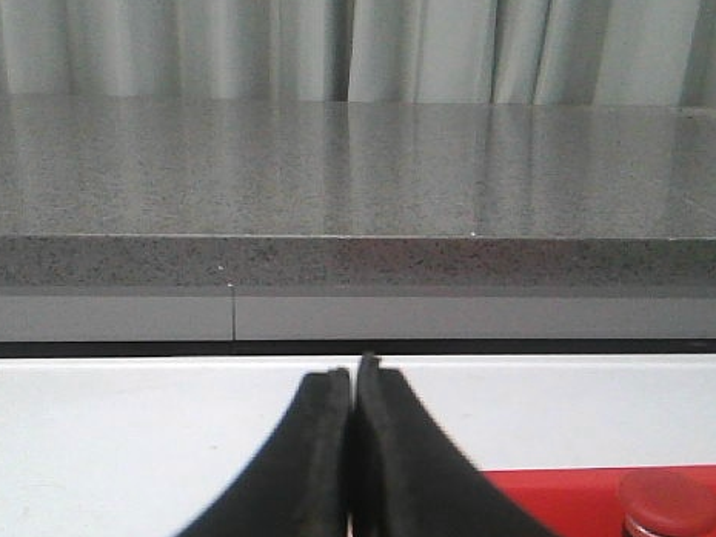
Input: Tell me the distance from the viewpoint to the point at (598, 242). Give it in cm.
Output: 56 centimeters
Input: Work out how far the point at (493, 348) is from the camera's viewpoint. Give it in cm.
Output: 60 centimeters
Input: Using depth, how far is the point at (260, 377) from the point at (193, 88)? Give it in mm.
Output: 759 millimeters
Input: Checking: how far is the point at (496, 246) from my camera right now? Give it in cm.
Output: 56 centimeters
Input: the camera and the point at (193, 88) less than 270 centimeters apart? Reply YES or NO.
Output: YES
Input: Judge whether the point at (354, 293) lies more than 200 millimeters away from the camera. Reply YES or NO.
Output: YES
